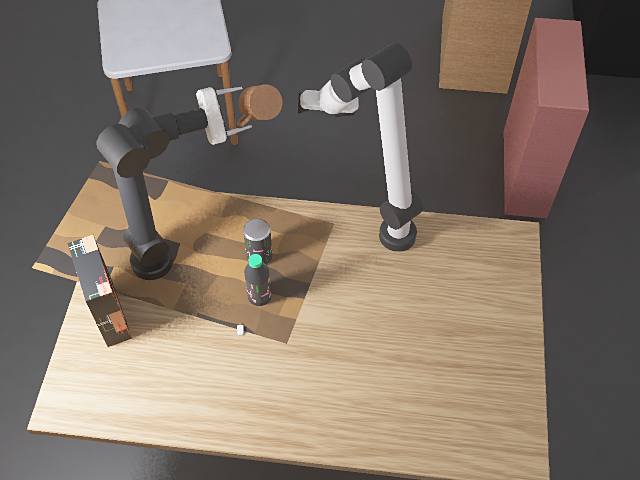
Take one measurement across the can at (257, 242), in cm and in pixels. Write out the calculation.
Real span ≈ 6.0 cm
Endpoints: (245, 243), (270, 241)
Span in the image = √((270 - 245)² + (243 - 241)²) = 25 px
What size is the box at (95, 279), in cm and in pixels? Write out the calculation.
Real span ≈ 26.6 cm
Endpoints: (81, 239), (117, 343)
Span in the image = √((117 - 81)² + (343 - 239)²) = 110 px
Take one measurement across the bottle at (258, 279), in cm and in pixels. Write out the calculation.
Real span ≈ 5.6 cm
Endpoints: (245, 281), (269, 278)
Span in the image = √((269 - 245)² + (281 - 278)²) = 24 px
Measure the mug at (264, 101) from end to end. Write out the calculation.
Real span ≈ 10.4 cm
Endpoints: (239, 108), (281, 97)
Span in the image = √((281 - 239)² + (108 - 97)²) = 43 px
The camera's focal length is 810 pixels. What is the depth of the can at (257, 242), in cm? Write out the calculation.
Distance = focal length × real span / span in the image = 810 × 6.0 / 25 = 194.4 cm
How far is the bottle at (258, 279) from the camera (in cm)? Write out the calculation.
Distance = focal length × real span / span in the image = 810 × 5.6 / 24 = 189.0 cm
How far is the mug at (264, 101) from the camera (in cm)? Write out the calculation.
Distance = focal length × real span / span in the image = 810 × 10.4 / 43 = 195.9 cm
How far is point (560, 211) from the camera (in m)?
2.966
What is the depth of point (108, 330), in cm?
185.4
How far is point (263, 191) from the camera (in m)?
3.020
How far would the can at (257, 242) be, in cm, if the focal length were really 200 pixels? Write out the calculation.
Distance = focal length × real span / span in the image = 200 × 6.0 / 25 = 48.0 cm
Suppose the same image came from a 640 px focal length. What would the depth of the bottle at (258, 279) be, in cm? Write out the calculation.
Distance = focal length × real span / span in the image = 640 × 5.6 / 24 = 149.3 cm
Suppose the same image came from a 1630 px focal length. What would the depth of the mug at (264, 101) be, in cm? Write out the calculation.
Distance = focal length × real span / span in the image = 1630 × 10.4 / 43 = 394.2 cm
